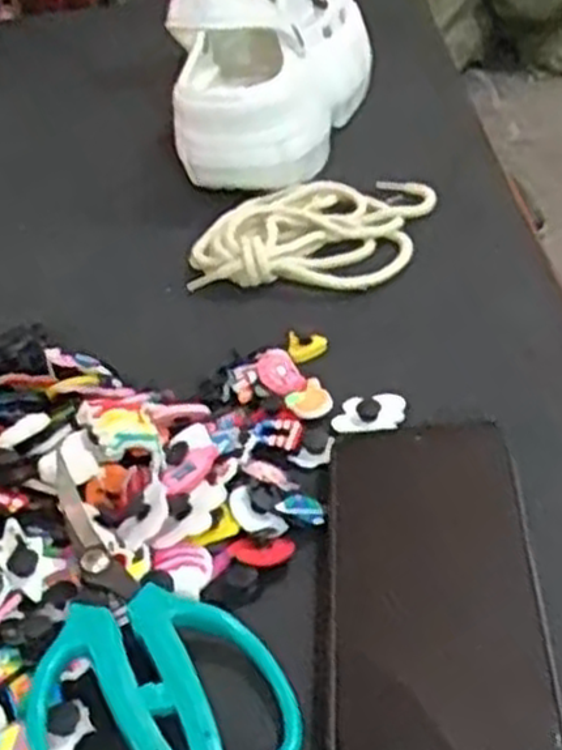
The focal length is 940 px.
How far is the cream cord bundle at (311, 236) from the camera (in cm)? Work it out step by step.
Opposite edges: (194, 242), (413, 241)
Real span ≈ 13.1 cm
Span in pixels = √((413 − 194)² + (242 − 241)²) = 219 px
Depth = focal length × real span / span in pixels = 940 × 13.1 / 219 = 56.2 cm
